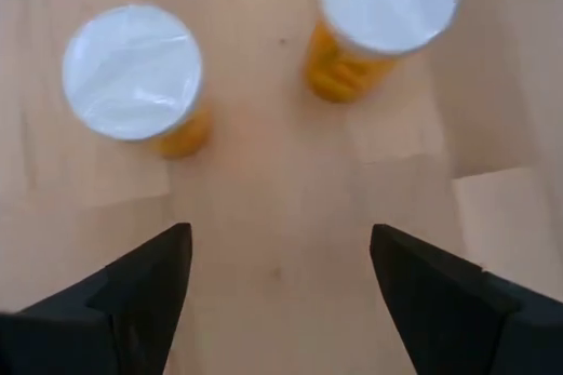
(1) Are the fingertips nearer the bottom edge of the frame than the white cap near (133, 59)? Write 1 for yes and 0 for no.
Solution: 1
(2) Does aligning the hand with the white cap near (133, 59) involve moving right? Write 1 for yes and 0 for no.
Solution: 0
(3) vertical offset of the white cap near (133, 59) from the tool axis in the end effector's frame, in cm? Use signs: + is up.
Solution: 5.2
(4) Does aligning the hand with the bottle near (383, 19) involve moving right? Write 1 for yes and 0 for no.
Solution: 1
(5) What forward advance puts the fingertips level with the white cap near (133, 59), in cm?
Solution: 2.4
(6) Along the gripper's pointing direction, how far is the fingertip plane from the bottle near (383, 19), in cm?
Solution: 3.3
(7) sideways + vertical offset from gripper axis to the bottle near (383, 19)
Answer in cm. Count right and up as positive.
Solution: 3.2, 6.5
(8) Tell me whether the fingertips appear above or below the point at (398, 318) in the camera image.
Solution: above
